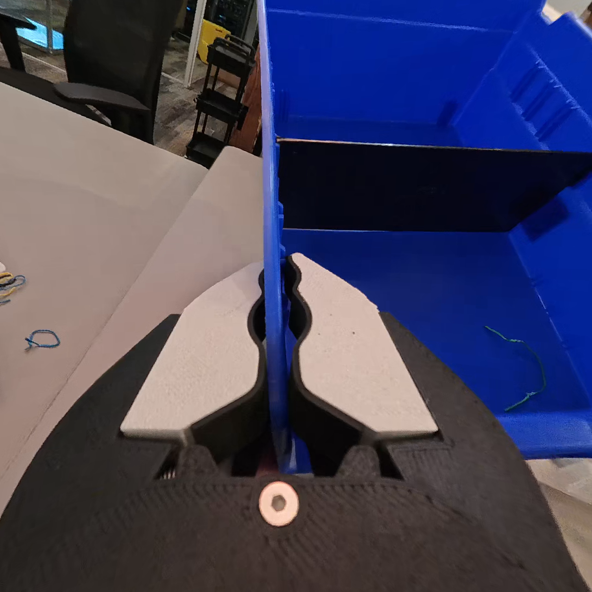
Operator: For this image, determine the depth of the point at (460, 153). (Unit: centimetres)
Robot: 17.5
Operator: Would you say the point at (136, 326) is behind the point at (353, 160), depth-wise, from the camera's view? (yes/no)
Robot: yes
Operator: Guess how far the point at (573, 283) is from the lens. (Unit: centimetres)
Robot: 20.8
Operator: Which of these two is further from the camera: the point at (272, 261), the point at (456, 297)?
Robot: point at (456, 297)
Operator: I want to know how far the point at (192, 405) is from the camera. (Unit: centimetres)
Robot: 6.8
